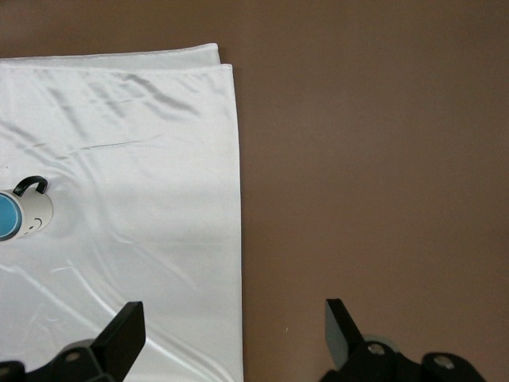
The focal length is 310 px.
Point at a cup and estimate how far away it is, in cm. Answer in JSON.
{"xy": [6, 216], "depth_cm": 52.1}
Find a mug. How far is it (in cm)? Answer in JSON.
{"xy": [33, 214], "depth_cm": 56.7}
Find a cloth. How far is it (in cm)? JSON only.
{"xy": [143, 143], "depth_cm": 59.5}
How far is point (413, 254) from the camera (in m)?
0.613
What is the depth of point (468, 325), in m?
0.629
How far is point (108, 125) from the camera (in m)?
0.591
